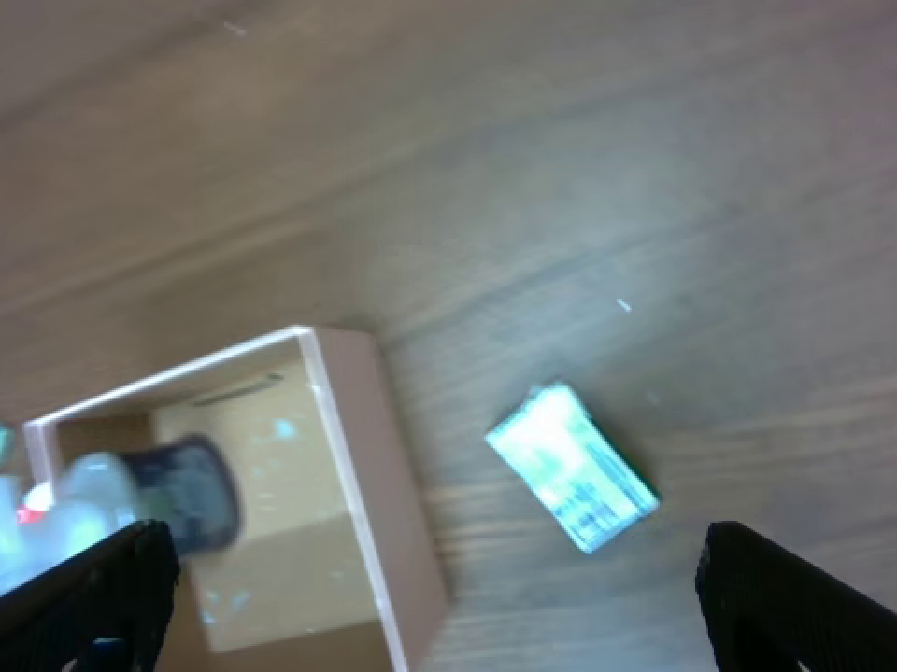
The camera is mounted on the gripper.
The z-distance from the camera to the box @ (318,596) is 40.7 centimeters.
Seen from the wrist camera, the box @ (318,596) is offset from the fingertips by 7.5 centimeters left.
In the camera picture, the jaws need to travel toward the box @ (318,596) by going down.
